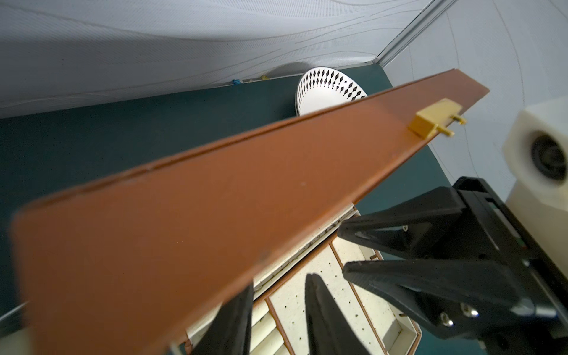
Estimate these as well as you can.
What's the range from the camera to the patterned plate at pixel column 326, row 89 (cm)? Answer: Close to 39.3 cm.
is the patterned plate at pixel column 326, row 89 left of the jaws
Return a boolean. Answer: False
Self-check: in my camera frame, up or down to aim at the patterned plate at pixel column 326, row 89? Answer: Camera frame says up.
